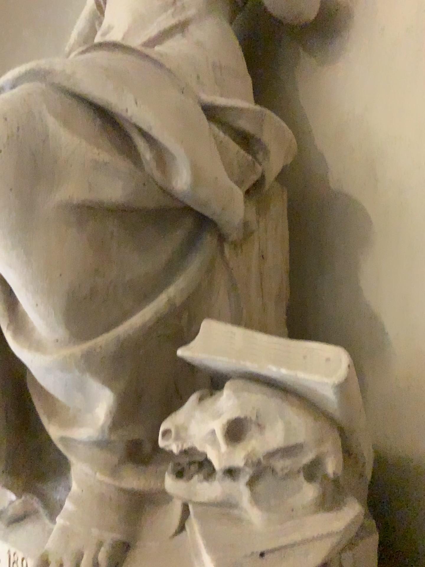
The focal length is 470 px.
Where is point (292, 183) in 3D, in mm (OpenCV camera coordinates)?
(334, -415, 2010)

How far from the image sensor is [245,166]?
1.39 m

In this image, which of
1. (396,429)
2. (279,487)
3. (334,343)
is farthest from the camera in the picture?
(334,343)

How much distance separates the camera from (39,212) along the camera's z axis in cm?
103

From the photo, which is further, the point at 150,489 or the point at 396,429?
the point at 396,429

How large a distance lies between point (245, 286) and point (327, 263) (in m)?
0.47

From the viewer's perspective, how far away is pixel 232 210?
129 cm

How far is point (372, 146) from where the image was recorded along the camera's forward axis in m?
1.65

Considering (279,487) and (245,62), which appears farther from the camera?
(245,62)

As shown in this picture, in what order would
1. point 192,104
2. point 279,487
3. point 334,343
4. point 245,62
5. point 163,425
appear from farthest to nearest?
point 245,62
point 334,343
point 192,104
point 163,425
point 279,487

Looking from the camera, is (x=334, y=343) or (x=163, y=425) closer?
(x=163, y=425)

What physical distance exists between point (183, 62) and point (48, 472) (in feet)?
4.18

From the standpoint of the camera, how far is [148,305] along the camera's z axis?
1181mm

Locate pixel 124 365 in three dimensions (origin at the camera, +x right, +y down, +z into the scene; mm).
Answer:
(-214, 200, 1136)

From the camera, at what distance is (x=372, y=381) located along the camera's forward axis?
1.59 meters

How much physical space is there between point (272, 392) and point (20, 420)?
2.42 feet

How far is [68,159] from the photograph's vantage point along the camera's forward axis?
3.46ft

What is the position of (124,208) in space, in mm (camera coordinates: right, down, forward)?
(-221, -182, 1174)

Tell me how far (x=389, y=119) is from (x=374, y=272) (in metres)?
0.51

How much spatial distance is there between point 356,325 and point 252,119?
79cm

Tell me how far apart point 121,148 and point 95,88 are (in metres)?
0.14

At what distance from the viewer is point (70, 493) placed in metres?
1.19

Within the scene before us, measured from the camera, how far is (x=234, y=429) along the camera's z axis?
1.01 m
